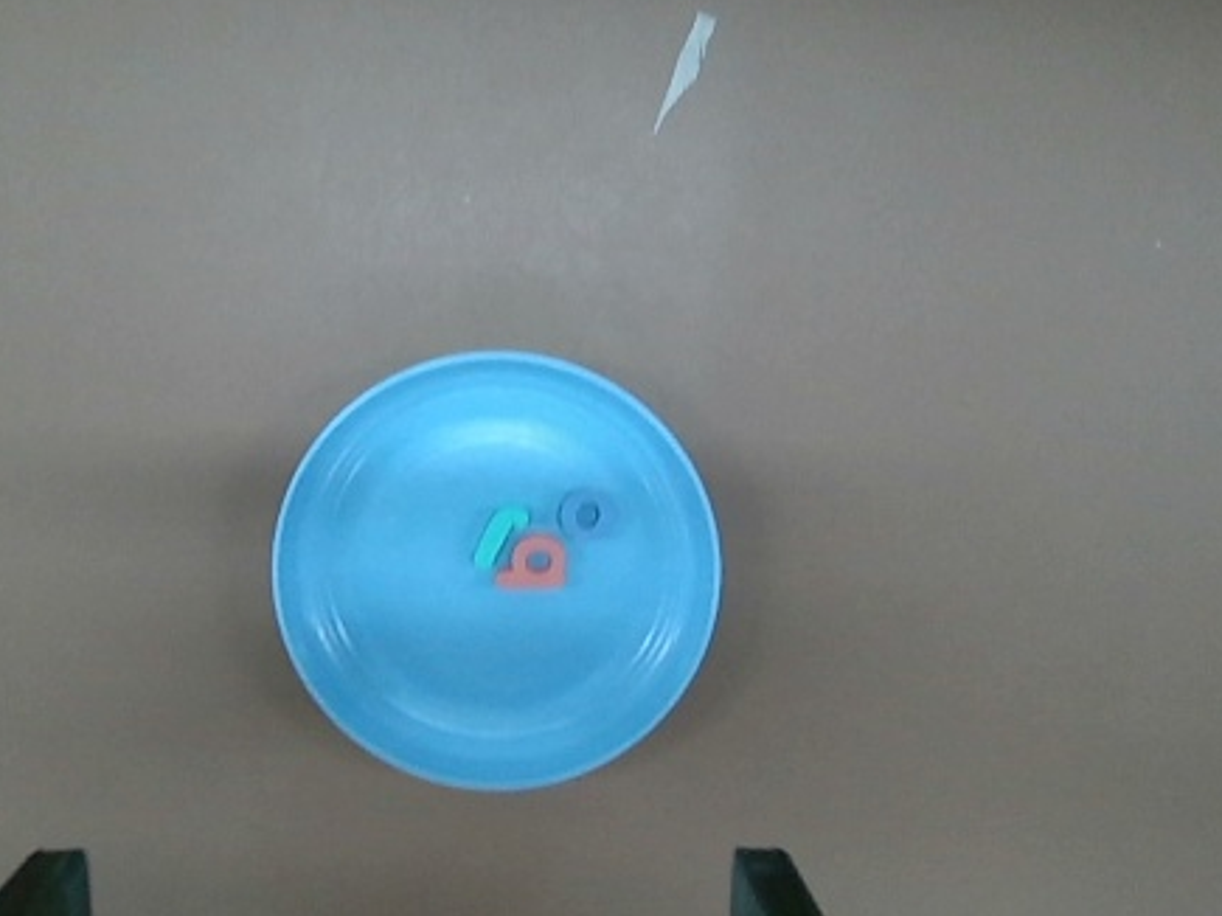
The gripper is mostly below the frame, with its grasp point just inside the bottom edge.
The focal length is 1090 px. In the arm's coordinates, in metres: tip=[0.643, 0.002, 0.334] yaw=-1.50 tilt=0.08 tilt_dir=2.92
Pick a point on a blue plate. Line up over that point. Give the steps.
Blue plate: at (389, 675)
Going straight down, the gripper lands at: (477, 480)
Gap right in the image ≈ -0.042 m
Gap up in the image ≈ -0.090 m
Image right, in the arm's axes = (cos(yaw), sin(yaw)) = (cos(-1.50), sin(-1.50)) = (0.071, -0.997)
Image up, in the arm's axes = (-sin(yaw), cos(yaw)) = (0.997, 0.071)
Move = gap right · image right + gap up · image up = -0.042 · (0.071, -0.997) + (-0.090) · (0.997, 0.071) = (-0.093, 0.035) m
New position = tip + move = (0.643, 0.002) + (-0.093, 0.035) = (0.550, 0.037) m
Distance to move = √((-0.093)² + 0.035²) = 0.099 m
Lined up already (within 0.02 m)? 0.099 ≥ 0.02, so no
